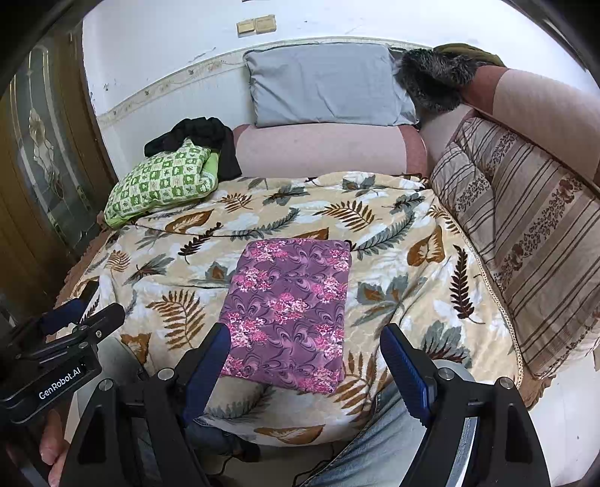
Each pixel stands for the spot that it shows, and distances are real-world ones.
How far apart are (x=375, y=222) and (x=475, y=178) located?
35.7 cm

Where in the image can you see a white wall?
(157, 45)

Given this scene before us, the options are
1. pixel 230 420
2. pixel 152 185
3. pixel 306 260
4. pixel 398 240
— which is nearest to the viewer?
pixel 230 420

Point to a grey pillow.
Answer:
[326, 84]

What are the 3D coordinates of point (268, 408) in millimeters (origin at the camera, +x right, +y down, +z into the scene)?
(-53, 231, 316)

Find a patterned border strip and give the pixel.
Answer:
(164, 87)

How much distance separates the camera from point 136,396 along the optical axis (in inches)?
2.37

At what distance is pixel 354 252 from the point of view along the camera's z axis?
521mm

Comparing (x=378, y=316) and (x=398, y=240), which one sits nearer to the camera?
(x=378, y=316)

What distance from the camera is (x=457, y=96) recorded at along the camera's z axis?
540mm

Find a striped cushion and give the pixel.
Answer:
[525, 239]

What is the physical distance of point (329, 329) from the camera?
0.359 metres

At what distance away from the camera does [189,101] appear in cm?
80.5

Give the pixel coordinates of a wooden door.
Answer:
(45, 160)

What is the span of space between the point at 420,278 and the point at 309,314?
0.229 meters

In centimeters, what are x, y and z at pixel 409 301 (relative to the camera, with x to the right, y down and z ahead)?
(19.6, 6.6, 38.2)

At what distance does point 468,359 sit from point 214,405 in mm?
449

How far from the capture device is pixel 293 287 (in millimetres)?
413

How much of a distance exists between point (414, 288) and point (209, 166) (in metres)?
0.795

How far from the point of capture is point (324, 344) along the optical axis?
0.348 meters

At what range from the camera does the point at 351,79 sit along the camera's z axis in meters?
0.653

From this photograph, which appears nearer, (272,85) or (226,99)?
(272,85)
